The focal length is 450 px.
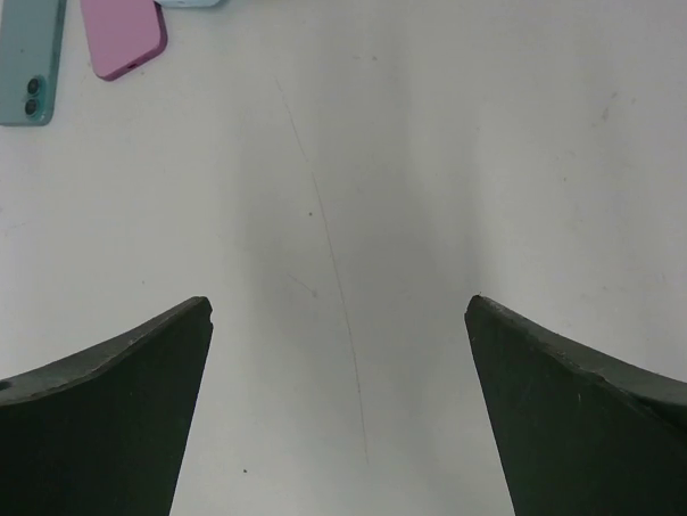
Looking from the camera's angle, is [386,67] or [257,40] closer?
[386,67]

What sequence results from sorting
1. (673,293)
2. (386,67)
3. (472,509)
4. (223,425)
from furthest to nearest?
(223,425)
(386,67)
(472,509)
(673,293)

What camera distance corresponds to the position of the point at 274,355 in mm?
296

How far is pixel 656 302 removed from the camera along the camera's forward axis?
226 mm

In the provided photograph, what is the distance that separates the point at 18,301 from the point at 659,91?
491 millimetres

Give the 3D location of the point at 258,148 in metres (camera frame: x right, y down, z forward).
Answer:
(-0.059, -0.076, 0.310)

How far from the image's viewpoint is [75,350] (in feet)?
1.172

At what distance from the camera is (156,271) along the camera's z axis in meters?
0.334

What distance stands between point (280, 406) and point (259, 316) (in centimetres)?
6.1

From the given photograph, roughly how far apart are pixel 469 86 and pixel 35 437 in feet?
0.873

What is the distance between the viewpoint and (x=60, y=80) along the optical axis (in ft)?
1.256

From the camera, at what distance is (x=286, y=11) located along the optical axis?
0.309 metres

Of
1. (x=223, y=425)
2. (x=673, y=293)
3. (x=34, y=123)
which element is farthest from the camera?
(x=34, y=123)

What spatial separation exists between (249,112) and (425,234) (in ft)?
0.503

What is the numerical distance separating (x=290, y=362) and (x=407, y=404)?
80 mm

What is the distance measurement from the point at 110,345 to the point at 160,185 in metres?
0.263

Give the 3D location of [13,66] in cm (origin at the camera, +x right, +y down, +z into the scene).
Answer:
(-29.9, -17.3, 39.7)

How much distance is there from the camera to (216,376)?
30.9 centimetres

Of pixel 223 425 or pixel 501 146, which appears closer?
pixel 501 146

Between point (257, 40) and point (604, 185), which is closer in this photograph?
point (604, 185)

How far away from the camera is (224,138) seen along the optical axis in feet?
1.051

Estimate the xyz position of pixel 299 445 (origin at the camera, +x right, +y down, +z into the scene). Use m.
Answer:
(-0.029, 0.122, 0.288)

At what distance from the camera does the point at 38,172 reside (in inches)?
15.16
